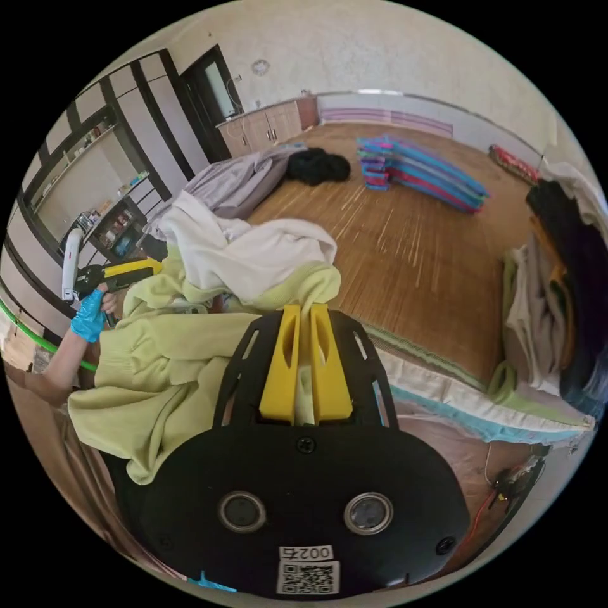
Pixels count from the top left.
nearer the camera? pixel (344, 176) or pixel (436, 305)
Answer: Pixel (436, 305)
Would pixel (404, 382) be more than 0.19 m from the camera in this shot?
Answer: Yes
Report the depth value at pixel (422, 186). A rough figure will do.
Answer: 0.45 m
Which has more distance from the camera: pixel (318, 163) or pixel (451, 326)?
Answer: Pixel (318, 163)
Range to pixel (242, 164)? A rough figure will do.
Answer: 0.77 m
